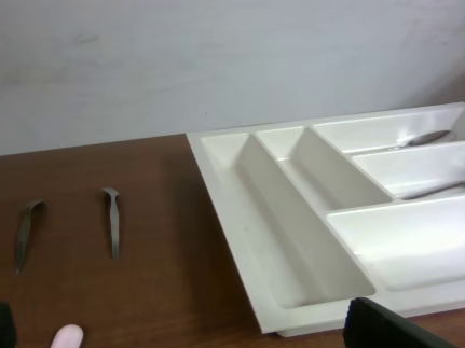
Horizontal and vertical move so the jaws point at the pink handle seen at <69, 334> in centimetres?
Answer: 9.0 cm left, 15.0 cm down.
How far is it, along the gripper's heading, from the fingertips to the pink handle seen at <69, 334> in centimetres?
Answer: ~13.0 cm.
